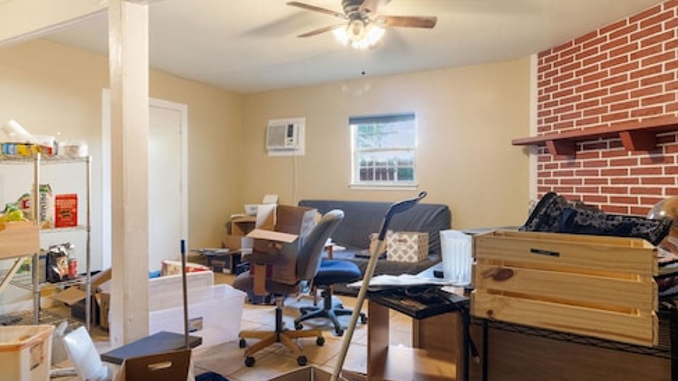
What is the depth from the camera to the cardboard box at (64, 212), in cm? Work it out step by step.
Opposite edges: (66, 193), (66, 228)
True span across the line of sight: about 22.3 cm
Span in the image = 228 - 193 = 35 px
Focal length: about 400 px
Distance = focal length * true span / span in the image = 400 * 22.3 / 35 = 254.9 cm
